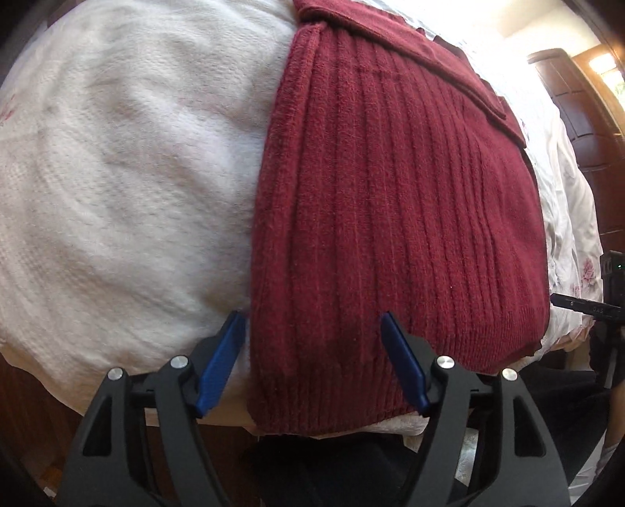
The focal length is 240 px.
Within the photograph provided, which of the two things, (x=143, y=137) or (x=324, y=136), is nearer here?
(x=143, y=137)

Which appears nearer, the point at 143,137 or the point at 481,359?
the point at 143,137

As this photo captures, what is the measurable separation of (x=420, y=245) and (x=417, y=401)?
105mm

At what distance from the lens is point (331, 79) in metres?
0.14

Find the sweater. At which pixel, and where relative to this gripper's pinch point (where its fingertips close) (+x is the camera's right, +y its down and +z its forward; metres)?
[399,218], offset (0.054, -0.058, 0.014)

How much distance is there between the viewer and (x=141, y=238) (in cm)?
9.6

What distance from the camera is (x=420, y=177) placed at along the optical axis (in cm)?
15.9

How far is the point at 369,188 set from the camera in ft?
0.46

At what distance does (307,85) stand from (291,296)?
0.454ft

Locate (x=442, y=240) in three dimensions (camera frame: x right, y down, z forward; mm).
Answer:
(95, -12, 158)

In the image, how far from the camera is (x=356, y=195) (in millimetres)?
138

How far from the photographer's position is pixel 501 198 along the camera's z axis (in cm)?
21.1

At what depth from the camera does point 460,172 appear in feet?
0.58

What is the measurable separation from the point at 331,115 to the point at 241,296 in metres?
0.12

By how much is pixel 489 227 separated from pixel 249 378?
0.771ft

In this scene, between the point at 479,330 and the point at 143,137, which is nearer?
the point at 143,137

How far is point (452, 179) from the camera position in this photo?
172mm

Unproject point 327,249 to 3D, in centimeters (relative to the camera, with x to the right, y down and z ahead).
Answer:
(0.7, -0.4, 12.9)
